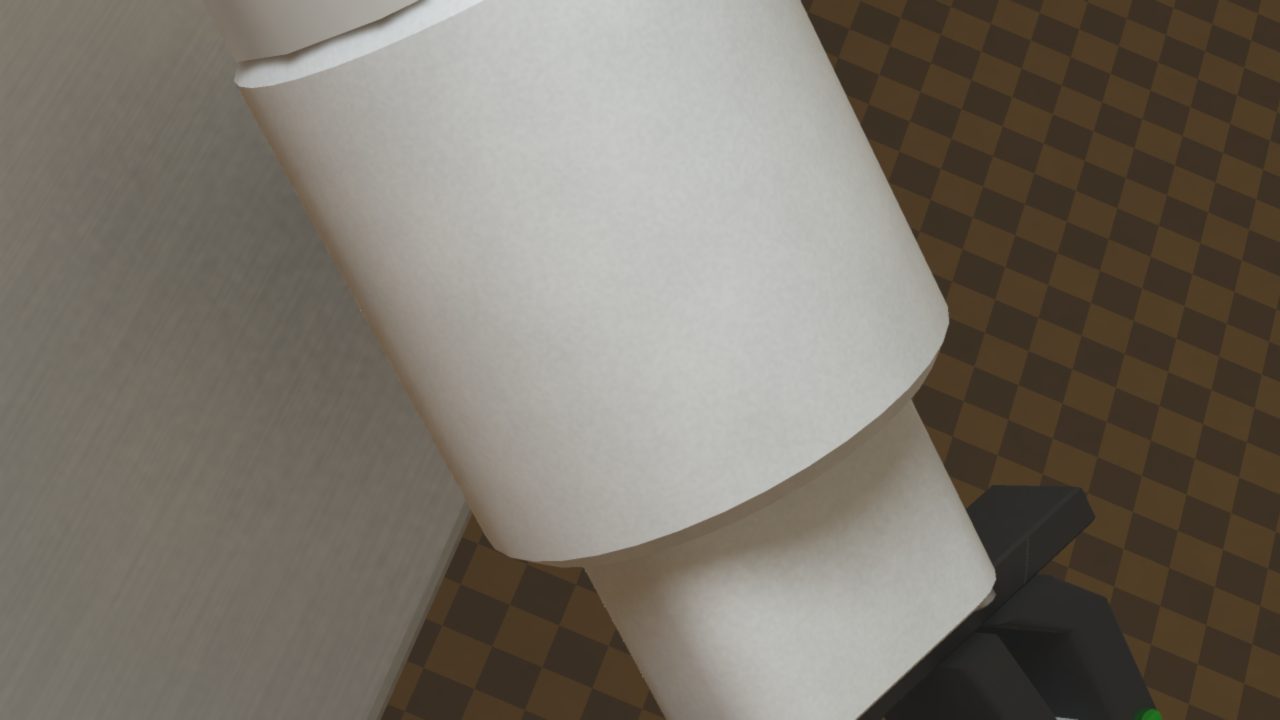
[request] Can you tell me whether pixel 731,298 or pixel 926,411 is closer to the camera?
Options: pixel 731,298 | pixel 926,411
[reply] pixel 731,298
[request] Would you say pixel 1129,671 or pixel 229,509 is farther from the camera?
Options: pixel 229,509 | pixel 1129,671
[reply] pixel 229,509
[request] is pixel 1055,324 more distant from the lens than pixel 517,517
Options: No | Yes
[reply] Yes
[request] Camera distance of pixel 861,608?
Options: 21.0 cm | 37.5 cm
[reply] 37.5 cm
